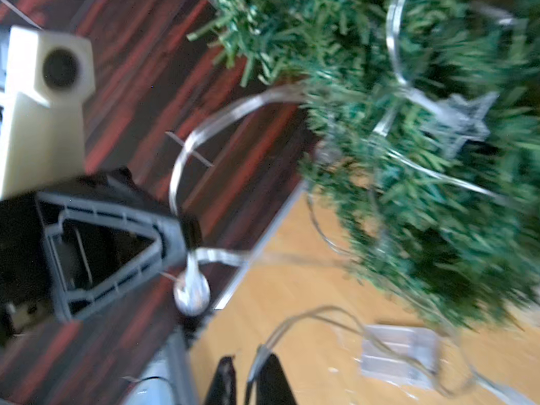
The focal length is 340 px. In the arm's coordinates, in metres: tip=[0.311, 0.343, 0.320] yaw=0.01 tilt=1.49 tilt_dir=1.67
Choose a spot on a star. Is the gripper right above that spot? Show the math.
Star: pixel (461, 123)
Going straight down, the gripper lands: below the image
Error right in the image ~ 0.089 m
Error up in the image ~ 0.093 m
Image right, in the arm's axes = (cos(yaw), sin(yaw)) = (cos(0.01), sin(0.01)) = (1.000, 0.010)
Image up, in the arm's axes = (-sin(yaw), cos(yaw)) = (-0.010, 1.000)
Move = error right * image right + error up * image up = 0.089 * (1.000, 0.010) + 0.093 * (-0.010, 1.000) = (0.088, 0.094) m
Goal = tip + move = (0.311, 0.343) + (0.088, 0.094) = (0.399, 0.437) m
Length of the move = sqrt(0.088**2 + 0.094**2) = 0.129 m
Lined up (within 0.02 m)? 0.129 >= 0.02, so no
